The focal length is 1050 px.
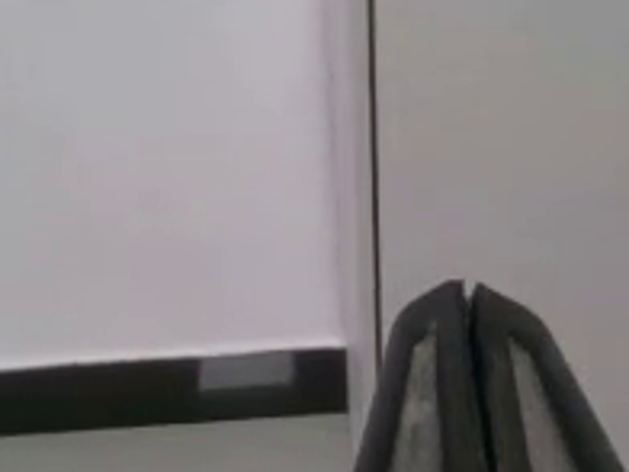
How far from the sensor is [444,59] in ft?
1.90

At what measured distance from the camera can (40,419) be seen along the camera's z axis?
1.00 metres

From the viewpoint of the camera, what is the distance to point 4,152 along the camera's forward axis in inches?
35.26

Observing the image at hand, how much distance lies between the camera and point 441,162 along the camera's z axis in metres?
0.61

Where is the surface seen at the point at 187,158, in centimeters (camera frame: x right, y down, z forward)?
(-10.8, -6.3, 90.6)

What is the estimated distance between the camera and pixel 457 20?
0.57m

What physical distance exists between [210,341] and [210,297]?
1.96 inches

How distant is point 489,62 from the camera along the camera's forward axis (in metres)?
0.58

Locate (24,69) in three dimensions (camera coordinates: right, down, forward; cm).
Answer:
(-23.1, -13.0, 86.6)

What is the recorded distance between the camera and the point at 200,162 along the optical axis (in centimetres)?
90.9

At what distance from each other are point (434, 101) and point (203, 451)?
0.51 metres

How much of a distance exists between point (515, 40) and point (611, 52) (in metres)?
0.06

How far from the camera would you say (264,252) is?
95.0 cm

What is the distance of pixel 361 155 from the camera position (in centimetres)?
60.2

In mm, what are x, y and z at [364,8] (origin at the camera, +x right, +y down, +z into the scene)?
(26, -116, 555)

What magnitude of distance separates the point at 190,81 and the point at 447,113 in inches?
13.24

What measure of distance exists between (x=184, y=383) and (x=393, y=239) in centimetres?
42.9
